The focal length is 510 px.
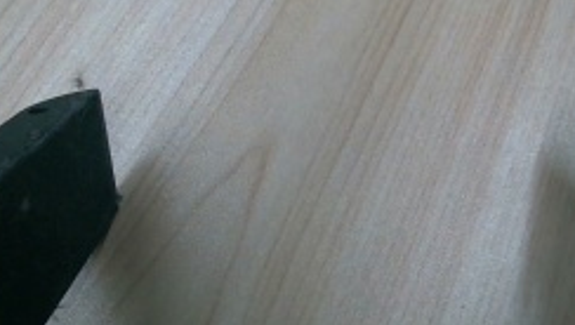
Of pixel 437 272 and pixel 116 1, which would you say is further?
pixel 116 1

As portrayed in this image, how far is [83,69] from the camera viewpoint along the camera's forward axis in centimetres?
10.9

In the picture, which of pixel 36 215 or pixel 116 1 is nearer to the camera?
pixel 36 215

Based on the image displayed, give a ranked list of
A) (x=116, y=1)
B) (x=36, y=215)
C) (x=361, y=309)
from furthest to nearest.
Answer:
(x=116, y=1) > (x=361, y=309) > (x=36, y=215)

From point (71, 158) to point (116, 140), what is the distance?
1.27 inches

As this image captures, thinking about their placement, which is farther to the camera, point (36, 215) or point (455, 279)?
point (455, 279)

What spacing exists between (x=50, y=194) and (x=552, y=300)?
8.3 cm

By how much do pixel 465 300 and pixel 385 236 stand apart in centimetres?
1.8

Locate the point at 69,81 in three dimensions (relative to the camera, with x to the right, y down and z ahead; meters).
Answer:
(-0.045, -0.017, 0.108)

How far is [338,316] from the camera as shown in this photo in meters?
0.091

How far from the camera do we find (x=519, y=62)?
105 millimetres

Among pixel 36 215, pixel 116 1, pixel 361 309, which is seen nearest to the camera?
pixel 36 215

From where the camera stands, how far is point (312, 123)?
10.3cm

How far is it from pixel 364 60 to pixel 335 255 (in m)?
0.041

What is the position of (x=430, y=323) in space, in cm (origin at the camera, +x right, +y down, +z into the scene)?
(2.5, 2.8, 9.0)

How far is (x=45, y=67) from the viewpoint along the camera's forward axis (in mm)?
109

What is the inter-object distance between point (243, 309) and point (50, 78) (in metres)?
0.062

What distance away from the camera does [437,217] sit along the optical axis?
96mm

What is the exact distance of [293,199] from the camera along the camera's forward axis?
0.098 m

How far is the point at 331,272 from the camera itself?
0.307ft

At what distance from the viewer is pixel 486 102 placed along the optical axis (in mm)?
103

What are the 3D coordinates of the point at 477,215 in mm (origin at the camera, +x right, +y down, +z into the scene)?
(36, 10, 96)

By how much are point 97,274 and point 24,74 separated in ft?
0.151
